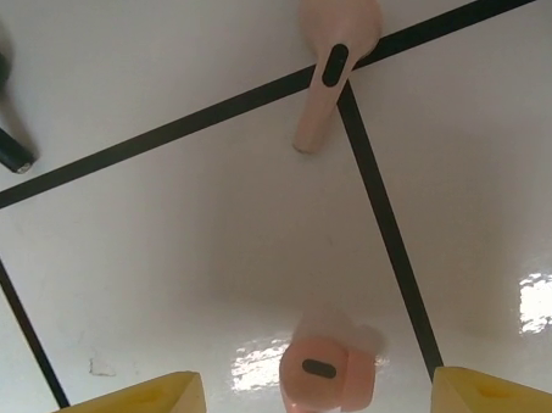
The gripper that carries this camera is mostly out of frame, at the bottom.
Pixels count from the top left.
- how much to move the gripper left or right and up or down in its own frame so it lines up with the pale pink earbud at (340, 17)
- 0.4 cm to the right, 6.6 cm up
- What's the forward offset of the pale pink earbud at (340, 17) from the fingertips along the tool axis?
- 2.8 cm
